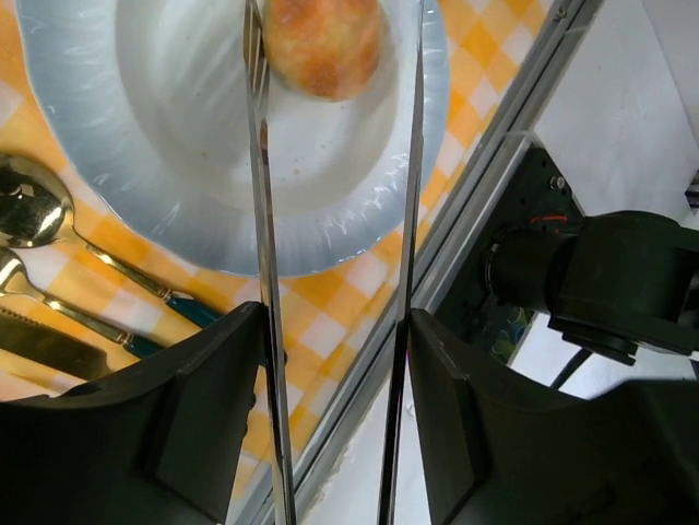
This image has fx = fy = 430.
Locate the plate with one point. (165, 143)
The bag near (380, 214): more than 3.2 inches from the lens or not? Not in frame.
